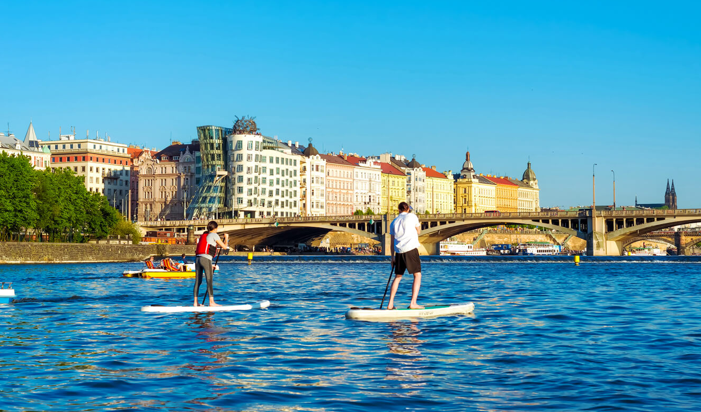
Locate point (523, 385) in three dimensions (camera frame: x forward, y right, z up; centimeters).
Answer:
(1243, 234, -243)

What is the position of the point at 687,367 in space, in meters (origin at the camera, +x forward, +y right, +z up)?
(14.02, 5.15, -2.47)

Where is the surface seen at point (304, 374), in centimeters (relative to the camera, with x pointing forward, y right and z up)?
(1338, -67, -246)

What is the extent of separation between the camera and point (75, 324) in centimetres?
2124

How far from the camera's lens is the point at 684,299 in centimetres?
3143

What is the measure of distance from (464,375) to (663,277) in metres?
49.4

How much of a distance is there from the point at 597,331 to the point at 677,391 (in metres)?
7.52

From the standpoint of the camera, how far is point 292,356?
1536 centimetres

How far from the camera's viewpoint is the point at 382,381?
12.7 m

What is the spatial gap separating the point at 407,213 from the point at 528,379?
6965 millimetres

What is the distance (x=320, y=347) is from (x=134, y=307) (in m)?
11.6

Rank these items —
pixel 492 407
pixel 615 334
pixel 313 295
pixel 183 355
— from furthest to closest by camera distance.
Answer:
pixel 313 295 > pixel 615 334 > pixel 183 355 > pixel 492 407

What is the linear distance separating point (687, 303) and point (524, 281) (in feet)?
65.8

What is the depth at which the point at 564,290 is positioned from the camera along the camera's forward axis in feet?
126

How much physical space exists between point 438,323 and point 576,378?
7.38m

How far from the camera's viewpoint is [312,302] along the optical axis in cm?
2916

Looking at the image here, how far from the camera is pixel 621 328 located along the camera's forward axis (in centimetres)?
2022

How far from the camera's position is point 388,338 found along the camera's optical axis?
17455 mm

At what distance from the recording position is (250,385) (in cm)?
1245

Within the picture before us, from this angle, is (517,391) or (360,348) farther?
(360,348)

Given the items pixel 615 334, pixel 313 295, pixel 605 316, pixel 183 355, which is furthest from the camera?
pixel 313 295

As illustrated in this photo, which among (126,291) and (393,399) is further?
(126,291)

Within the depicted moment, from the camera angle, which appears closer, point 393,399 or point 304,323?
point 393,399
